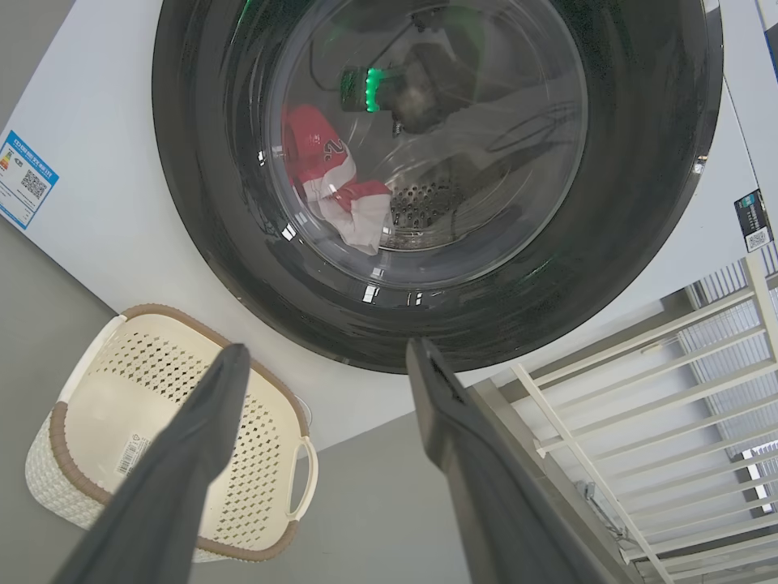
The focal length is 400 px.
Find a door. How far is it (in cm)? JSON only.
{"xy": [211, 203], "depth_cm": 36.9}
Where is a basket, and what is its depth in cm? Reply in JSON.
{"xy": [146, 382], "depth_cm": 50.3}
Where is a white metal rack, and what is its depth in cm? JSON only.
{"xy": [673, 405], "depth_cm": 129.6}
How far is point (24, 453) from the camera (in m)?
0.387
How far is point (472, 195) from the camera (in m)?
0.415
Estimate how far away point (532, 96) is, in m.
0.335
